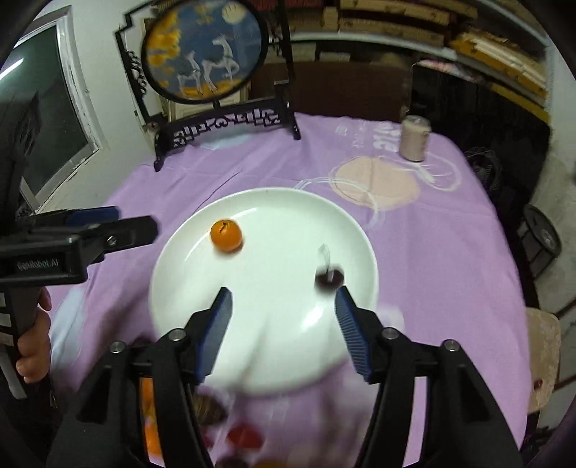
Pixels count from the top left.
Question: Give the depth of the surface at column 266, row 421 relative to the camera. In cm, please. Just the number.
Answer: 15.2

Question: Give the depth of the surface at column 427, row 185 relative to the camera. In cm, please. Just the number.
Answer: 33.8

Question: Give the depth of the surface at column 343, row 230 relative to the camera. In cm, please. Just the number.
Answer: 26.6

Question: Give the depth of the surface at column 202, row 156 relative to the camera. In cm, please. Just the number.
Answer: 50.1

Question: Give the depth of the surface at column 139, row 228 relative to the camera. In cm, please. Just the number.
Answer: 11.7

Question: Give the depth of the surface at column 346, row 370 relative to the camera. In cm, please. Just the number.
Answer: 18.0

